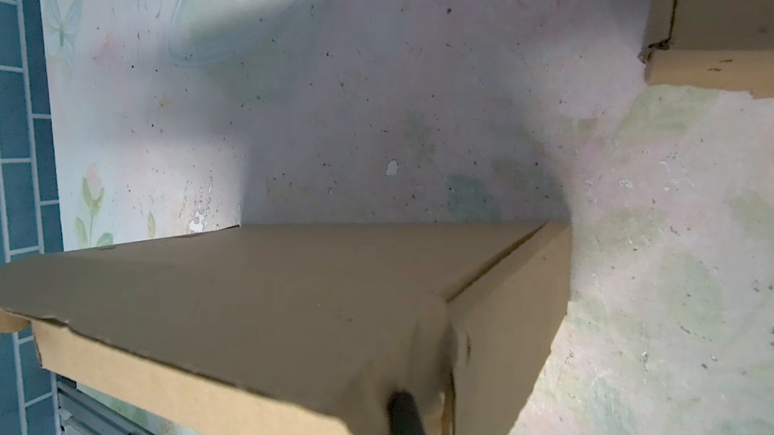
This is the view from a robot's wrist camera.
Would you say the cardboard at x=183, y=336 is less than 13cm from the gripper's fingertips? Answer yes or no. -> Yes.
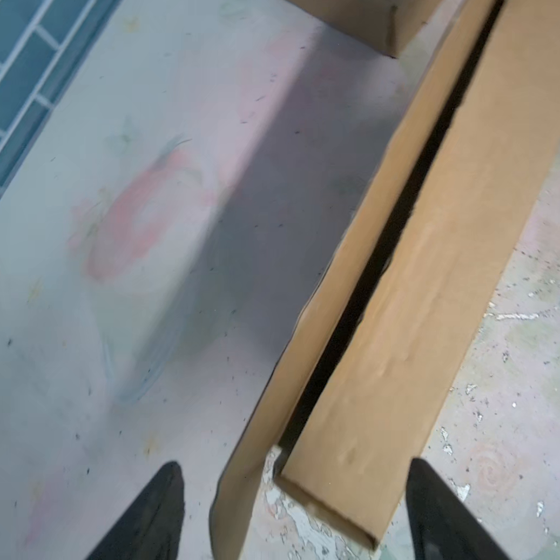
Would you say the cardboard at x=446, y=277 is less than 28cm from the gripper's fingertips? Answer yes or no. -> Yes.
